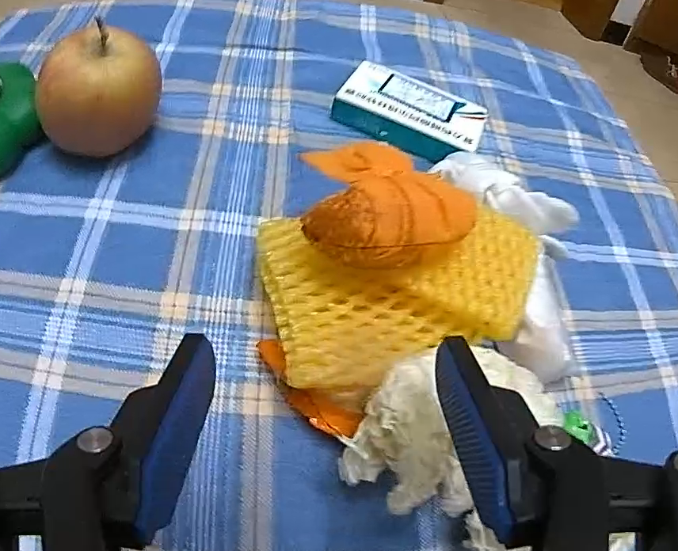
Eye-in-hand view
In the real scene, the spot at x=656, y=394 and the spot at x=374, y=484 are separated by 16.3 cm, point to point.
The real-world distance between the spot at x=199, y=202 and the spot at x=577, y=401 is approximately 20.7 cm.
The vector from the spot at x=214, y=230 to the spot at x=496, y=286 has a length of 12.8 cm.
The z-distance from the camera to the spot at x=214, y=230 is 22.2 cm.
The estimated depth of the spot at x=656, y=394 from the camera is 21.7 cm.
